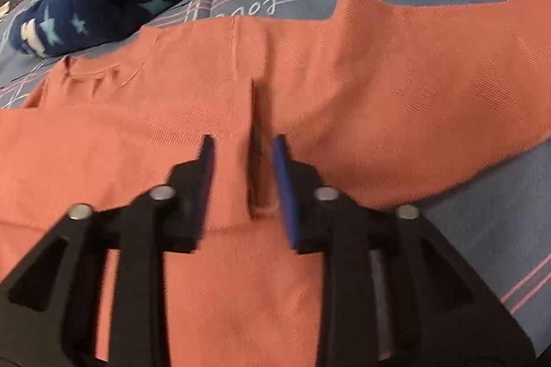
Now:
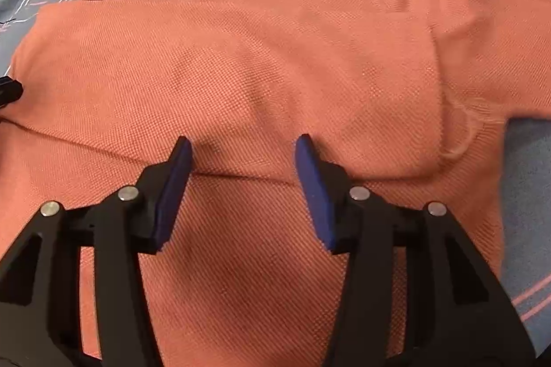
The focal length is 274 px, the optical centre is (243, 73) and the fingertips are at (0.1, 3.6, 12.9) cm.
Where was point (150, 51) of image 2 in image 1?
[71, 155]
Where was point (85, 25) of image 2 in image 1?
[25, 134]
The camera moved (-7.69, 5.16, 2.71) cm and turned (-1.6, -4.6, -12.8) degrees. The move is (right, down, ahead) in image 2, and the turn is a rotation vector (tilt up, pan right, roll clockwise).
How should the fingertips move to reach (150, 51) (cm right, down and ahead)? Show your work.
In image 1: (71, 155)
Lens distortion: too large to triangulate
Depth by eye ≈ 17.5 cm
Right of the camera ≈ -6.1 cm
Down from the camera ≈ -1.5 cm
From the fingertips = (right, down, depth) - fingertips = (-6.1, -1.5, 17.5) - (0.1, 3.6, 12.9) = (-6.2, -5.1, 4.6) cm
Would the fingertips close on that exact spot? no
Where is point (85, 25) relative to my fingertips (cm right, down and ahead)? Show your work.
In image 1: (25, 134)
Lens distortion: too large to triangulate
Depth by eye ≈ 20.8 cm
Right of the camera ≈ -13.8 cm
Down from the camera ≈ -4.2 cm
From the fingertips = (right, down, depth) - fingertips = (-13.8, -4.2, 20.8) - (0.1, 3.6, 12.9) = (-13.9, -7.8, 7.9) cm
Would the fingertips close on that exact spot? no
